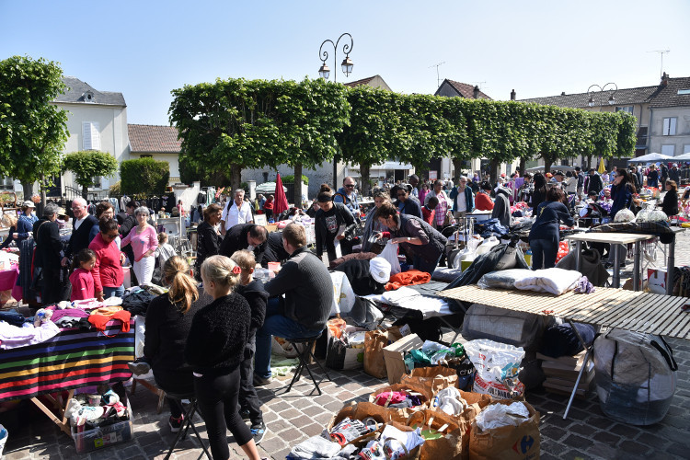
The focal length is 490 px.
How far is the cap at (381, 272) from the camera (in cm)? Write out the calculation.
Edge pixels: (380, 256), (380, 283)
True size: about 32.0 cm
Size in the image = 283 - 256 = 27 px
Distance from the camera = focal length * true size / size in the image = 490 * 32.0 / 27 = 580.7 cm
